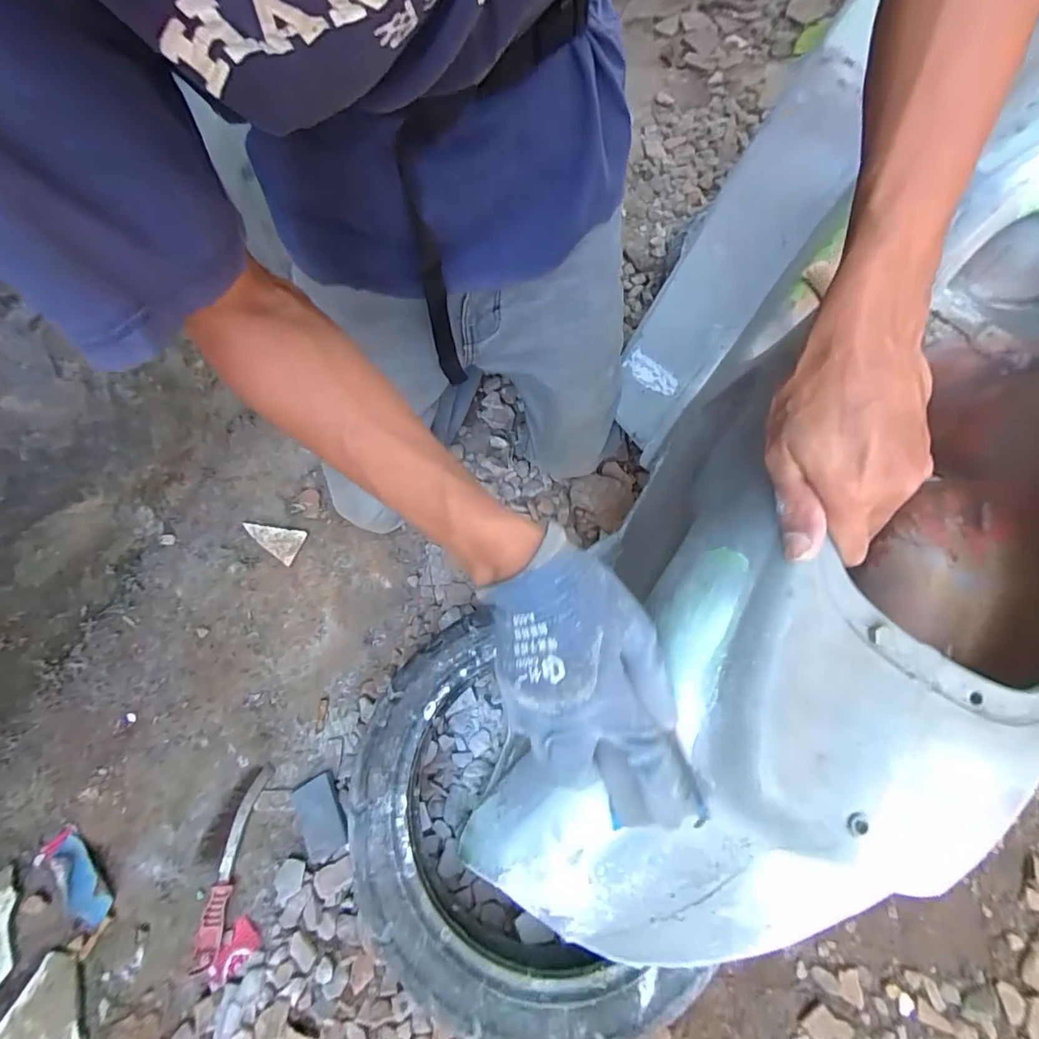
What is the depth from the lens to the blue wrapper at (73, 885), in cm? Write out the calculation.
Edges: (49, 840), (104, 922)
Actual span parallel to the image plane ~ 12.4 cm
Apparent span = sqrt((104 - 49)**2 + (922 - 840)**2) = 99 px
Focal length ~ 500 px
Distance from the camera = focal length * actual span / apparent span = 500 * 12.4 / 99 = 62.6 cm
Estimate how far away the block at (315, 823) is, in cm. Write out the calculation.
Edges: (308, 779), (332, 859)
Actual span parallel to the image plane ~ 11.1 cm
Apparent span = sqrt((332 - 308)**2 + (859 - 779)**2) = 84 px
Distance from the camera = focal length * actual span / apparent span = 500 * 11.1 / 84 = 66.1 cm
